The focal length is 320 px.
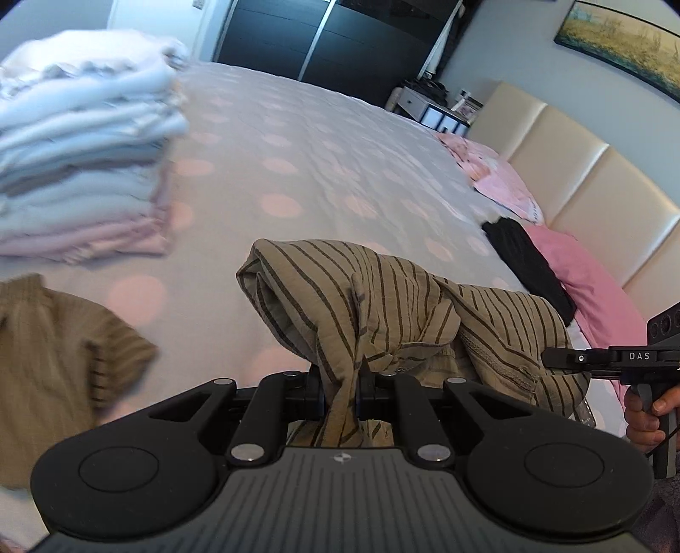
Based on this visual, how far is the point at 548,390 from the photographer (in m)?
0.196

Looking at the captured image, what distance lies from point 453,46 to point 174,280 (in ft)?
9.095

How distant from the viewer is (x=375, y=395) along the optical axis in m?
0.098

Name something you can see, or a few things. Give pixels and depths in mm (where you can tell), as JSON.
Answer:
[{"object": "spotted bed cover", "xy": [322, 141], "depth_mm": 824}, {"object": "striped tan shirt", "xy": [382, 306]}]

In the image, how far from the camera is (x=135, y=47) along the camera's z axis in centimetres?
20.3

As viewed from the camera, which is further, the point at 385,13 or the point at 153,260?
the point at 385,13

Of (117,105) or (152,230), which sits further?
(152,230)

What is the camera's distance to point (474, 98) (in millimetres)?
1807

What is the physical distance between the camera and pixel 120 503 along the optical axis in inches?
1.40

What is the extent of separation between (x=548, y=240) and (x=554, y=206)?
0.421 metres

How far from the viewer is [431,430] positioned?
0.066 metres

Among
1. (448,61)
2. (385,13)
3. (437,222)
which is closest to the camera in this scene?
(437,222)

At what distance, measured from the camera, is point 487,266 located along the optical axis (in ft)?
2.267

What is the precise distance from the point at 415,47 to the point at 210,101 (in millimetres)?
2027

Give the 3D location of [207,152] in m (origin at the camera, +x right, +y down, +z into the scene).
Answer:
(-0.269, -0.258, 0.552)

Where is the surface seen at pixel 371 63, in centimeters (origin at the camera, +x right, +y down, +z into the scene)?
(22.2, -168.8, 202.1)

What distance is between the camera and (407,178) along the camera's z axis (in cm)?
87.2

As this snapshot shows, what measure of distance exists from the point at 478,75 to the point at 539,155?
0.981 m
